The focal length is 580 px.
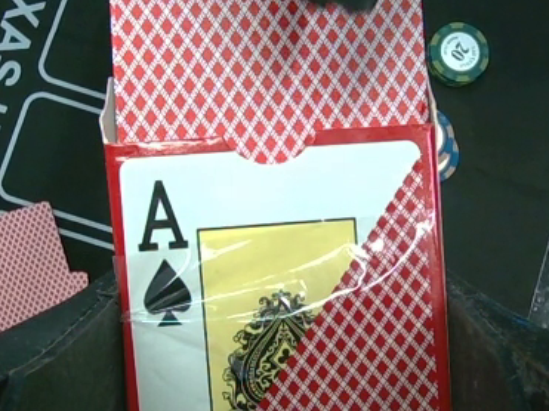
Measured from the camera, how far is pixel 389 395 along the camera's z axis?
0.071m

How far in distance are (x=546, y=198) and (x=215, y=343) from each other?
13.65 inches

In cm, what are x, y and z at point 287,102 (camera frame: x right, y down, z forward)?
(0.3, -2.0, 11.6)

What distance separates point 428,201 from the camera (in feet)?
0.372

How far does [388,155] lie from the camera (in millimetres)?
114

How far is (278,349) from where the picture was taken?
0.111 metres

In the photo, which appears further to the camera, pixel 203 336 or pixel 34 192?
pixel 34 192

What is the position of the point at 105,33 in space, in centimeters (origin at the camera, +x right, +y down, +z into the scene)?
(-10.8, -11.1, 37.5)

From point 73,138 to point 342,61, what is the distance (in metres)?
0.289

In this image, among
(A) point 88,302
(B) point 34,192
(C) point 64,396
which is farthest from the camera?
(B) point 34,192

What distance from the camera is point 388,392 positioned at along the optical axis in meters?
0.072

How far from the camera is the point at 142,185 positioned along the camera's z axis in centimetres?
11.2

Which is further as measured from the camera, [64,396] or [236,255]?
[236,255]

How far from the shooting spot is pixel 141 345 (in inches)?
4.37

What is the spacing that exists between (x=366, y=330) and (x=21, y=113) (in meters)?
0.333

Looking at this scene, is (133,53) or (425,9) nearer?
(133,53)

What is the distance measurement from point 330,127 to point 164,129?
3.3 centimetres

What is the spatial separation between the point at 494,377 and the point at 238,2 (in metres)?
0.084

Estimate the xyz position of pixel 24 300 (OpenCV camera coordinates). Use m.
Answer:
(-0.152, 0.058, 0.358)

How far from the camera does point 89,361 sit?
0.306 ft

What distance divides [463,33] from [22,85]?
28.6 cm

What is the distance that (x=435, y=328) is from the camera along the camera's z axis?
0.113 m

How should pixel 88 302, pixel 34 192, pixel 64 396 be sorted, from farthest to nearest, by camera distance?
pixel 34 192, pixel 88 302, pixel 64 396
